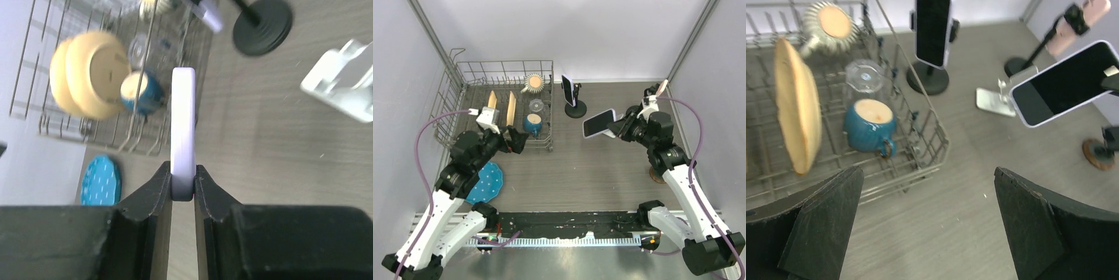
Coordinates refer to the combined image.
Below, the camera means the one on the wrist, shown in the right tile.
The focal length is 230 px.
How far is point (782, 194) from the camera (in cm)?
38.4
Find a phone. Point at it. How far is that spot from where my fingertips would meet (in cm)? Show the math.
Where the fingertips would meet: pixel (927, 169), depth ≈ 14.9 cm
Phone: pixel (1066, 84), depth ≈ 34.2 cm
Forward = object depth − fingertip depth = 34.2 − 14.9 = 19.3 cm
Right of the fingertips ≈ 20.5 cm
Down from the fingertips ≈ -10.3 cm
Total distance = √(forward² + right² + down²) = √(19.3² + 20.5² + (-10.3)²) = 30.0 cm
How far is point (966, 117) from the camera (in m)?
0.56
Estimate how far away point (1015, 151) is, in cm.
55.0
